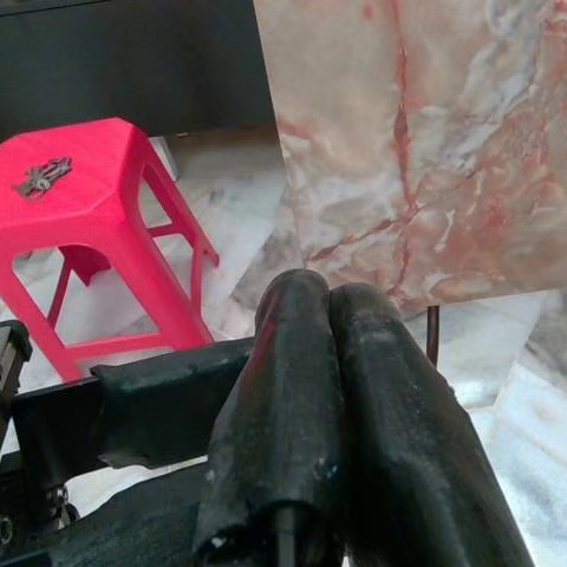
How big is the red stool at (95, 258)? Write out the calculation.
Actual size ≈ 46.5 cm
Edge pixels: (21, 134), (149, 347)
Apparent size = sqrt((149 - 21)^2 + (347 - 134)^2) = 249 px
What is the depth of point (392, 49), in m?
0.476
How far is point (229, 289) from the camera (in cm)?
113.4
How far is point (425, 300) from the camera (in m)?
0.749
